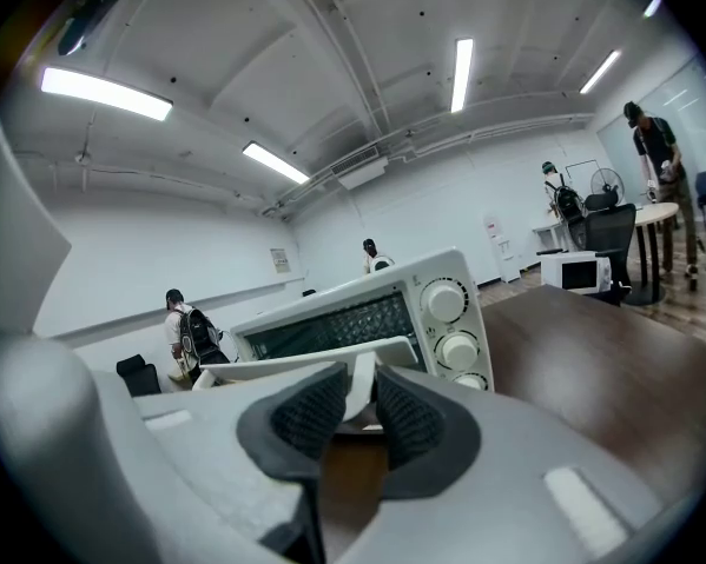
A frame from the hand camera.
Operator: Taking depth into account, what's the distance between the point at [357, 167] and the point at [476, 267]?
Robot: About 9.6 feet, straight-line.
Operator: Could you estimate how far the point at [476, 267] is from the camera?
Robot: Close to 9.6 feet.
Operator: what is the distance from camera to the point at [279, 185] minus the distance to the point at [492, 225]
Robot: That's about 1.6 feet.
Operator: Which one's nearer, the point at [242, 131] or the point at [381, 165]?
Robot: The point at [242, 131] is nearer the lens.
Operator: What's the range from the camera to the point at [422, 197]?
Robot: 10.3 feet.
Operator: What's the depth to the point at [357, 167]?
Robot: Around 9.6 feet.
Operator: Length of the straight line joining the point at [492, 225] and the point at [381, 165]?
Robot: approx 7.8 feet
